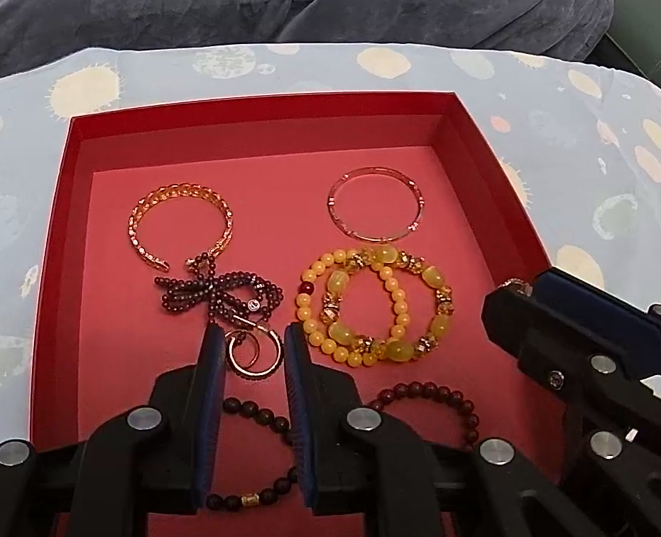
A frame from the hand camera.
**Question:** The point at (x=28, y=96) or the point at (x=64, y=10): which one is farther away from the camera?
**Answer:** the point at (x=64, y=10)

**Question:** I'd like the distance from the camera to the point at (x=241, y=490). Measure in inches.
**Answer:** 6.9 inches

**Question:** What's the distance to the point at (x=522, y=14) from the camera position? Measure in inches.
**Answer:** 31.2 inches

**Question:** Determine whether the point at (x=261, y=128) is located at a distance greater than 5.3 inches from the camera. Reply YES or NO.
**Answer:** YES

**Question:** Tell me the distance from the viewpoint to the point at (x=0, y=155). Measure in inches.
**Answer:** 9.4 inches

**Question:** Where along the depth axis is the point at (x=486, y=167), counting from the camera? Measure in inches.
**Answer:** 9.6 inches

